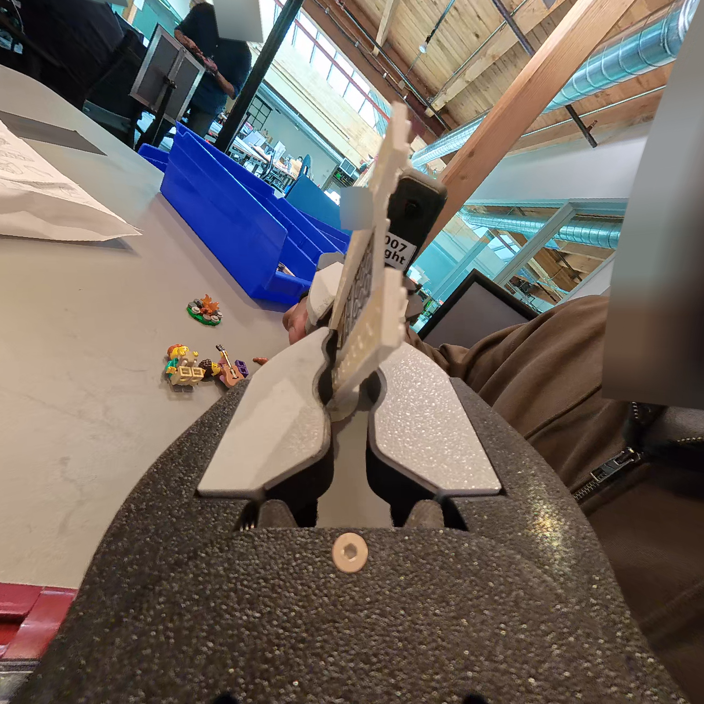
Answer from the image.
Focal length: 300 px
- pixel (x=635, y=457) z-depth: 209 mm
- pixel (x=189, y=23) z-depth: 2258 mm
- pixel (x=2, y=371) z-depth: 145 mm
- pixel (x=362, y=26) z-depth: 4254 mm
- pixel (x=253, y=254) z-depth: 379 mm
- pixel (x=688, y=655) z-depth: 152 mm
